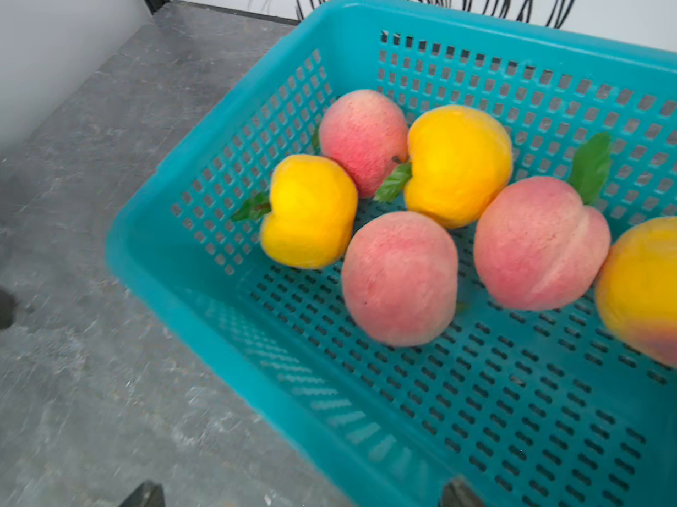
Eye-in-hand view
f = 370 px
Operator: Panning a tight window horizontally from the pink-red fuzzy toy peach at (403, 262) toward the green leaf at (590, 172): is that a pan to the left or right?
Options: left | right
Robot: right
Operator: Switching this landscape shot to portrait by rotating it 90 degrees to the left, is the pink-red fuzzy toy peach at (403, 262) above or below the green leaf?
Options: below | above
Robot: below
